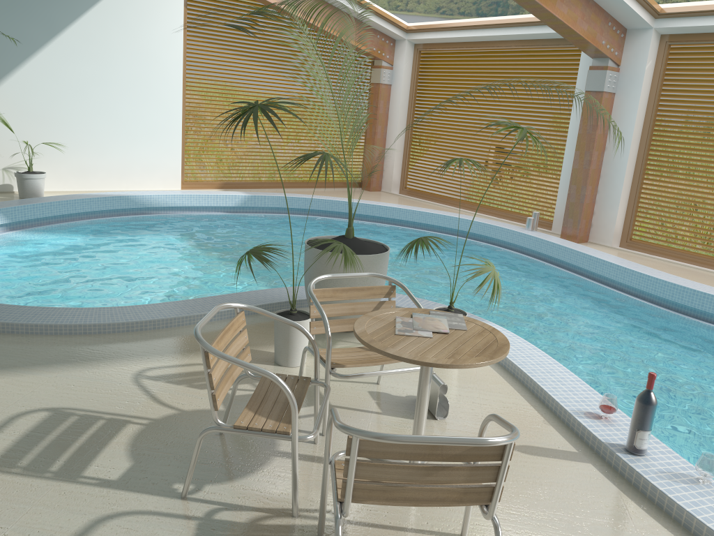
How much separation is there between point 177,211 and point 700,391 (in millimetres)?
7996

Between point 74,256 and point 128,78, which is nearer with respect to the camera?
point 74,256

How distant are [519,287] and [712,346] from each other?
217 centimetres

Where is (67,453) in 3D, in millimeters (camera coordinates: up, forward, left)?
(-864, 2884, 1348)

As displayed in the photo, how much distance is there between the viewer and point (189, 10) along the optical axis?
34.9ft

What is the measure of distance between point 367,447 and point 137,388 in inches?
82.2

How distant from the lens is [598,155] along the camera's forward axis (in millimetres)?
9012

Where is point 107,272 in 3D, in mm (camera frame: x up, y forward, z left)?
(-49, 6623, 2670)

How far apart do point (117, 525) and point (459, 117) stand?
10.6 meters

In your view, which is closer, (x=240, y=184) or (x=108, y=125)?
(x=108, y=125)

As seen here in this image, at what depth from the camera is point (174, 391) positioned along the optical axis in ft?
11.7

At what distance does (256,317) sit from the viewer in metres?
4.89

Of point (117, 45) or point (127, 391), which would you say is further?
point (117, 45)

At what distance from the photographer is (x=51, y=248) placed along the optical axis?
7365 mm

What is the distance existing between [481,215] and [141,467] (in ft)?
29.5

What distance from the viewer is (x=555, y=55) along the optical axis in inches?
398

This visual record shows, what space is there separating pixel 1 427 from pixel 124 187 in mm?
7787

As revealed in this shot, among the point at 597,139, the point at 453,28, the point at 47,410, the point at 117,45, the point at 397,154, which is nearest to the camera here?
the point at 47,410

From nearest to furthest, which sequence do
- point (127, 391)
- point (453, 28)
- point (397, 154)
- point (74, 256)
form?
point (127, 391) < point (74, 256) < point (453, 28) < point (397, 154)

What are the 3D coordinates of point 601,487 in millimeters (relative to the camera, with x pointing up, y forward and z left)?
(-1062, 2993, -1183)

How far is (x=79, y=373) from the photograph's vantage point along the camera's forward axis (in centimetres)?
369

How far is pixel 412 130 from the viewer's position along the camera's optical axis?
41.7ft

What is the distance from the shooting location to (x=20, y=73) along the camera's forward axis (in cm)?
895
